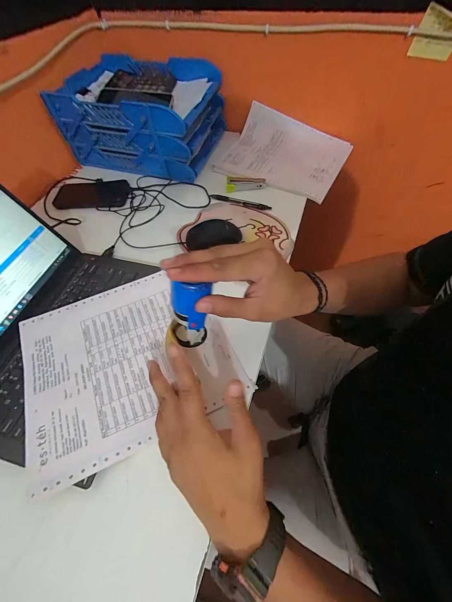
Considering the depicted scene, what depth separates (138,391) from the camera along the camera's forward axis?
13.17 inches

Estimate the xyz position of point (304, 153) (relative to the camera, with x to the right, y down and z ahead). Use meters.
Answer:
(0.200, -0.375, 0.634)

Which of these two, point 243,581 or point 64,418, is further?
point 64,418

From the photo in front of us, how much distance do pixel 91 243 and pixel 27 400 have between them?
307 millimetres

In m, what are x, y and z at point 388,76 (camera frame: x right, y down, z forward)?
(0.377, -0.521, 0.578)

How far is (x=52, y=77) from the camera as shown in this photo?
0.741m

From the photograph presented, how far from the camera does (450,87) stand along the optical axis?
0.534 meters

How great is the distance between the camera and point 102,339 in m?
0.372

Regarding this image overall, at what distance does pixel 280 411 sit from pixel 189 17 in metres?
1.185

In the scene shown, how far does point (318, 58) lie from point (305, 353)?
69.7 cm

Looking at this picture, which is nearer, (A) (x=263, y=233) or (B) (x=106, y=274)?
(B) (x=106, y=274)

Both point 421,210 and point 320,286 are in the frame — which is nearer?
point 320,286

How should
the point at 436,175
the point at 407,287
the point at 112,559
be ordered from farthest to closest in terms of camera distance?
1. the point at 436,175
2. the point at 407,287
3. the point at 112,559

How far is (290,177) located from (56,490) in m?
0.681

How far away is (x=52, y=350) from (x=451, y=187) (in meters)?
1.013

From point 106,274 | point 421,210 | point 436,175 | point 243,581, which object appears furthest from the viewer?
point 421,210

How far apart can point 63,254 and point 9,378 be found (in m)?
0.222

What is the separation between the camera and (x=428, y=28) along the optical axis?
469 mm

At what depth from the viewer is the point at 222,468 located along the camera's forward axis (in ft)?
0.785

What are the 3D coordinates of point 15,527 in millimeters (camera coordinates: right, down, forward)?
(-229, 247, 272)

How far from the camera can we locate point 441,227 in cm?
76.3

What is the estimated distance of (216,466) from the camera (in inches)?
9.43

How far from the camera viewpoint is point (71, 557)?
0.268 m
